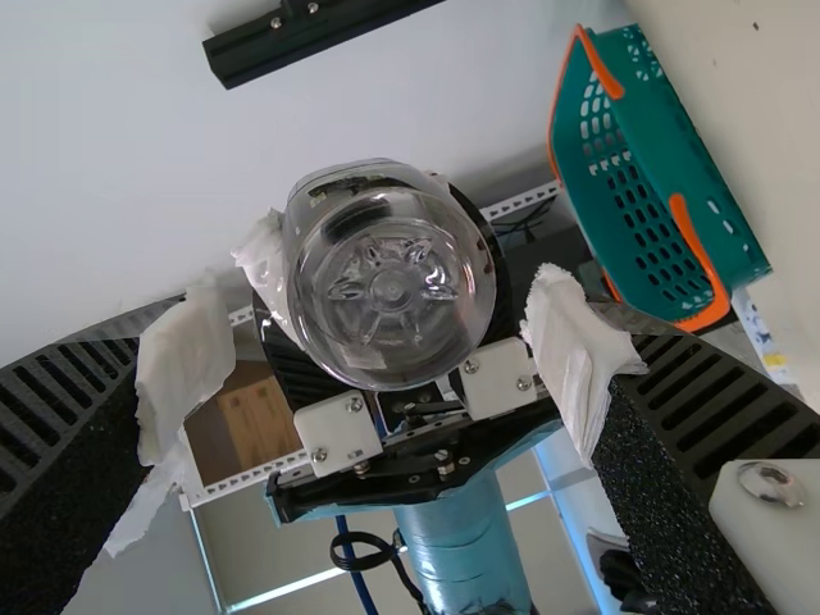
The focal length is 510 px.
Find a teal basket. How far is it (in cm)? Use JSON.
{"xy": [631, 133], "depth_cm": 53.9}
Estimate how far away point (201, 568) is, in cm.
205.0
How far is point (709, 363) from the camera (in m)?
0.082
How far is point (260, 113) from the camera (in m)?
0.707
